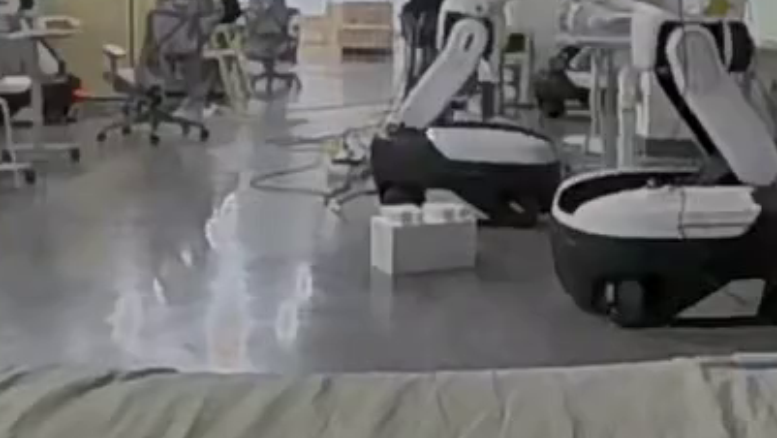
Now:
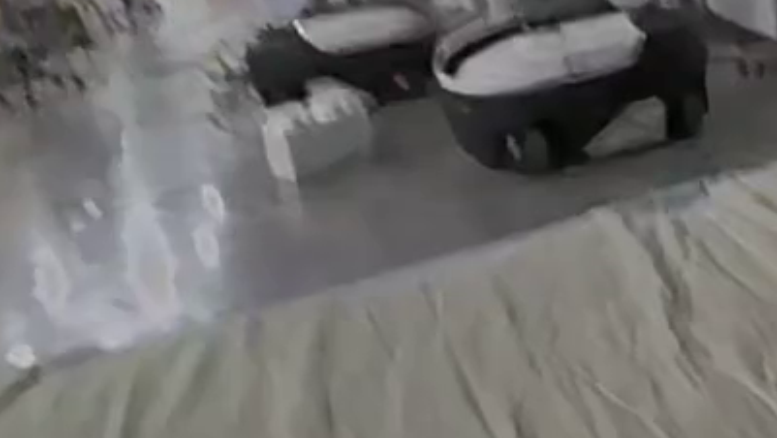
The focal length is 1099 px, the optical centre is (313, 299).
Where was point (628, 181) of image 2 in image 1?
[715, 343]
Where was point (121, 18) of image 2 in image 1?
[259, 83]
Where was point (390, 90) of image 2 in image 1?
[503, 211]
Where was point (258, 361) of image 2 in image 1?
[323, 416]
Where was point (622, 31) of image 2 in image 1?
[741, 203]
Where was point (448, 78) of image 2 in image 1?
[563, 212]
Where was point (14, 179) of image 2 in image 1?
[119, 209]
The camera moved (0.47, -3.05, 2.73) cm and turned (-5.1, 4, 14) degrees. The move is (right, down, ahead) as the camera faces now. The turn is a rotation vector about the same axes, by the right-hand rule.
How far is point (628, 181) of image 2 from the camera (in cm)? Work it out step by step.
Match in image 1: (715, 343)
Lens distortion: too large to triangulate
Depth by eye ≈ 263.6 cm
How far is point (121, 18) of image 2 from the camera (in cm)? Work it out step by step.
Match in image 1: (259, 83)
Lens distortion: too large to triangulate
Depth by eye ≈ 676.8 cm
